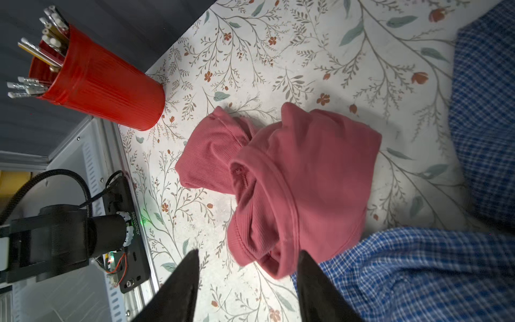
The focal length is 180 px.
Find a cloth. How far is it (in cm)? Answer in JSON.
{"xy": [299, 176], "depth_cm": 15.2}
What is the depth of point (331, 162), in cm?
15.9
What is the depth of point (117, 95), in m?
0.29
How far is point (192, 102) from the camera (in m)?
0.34
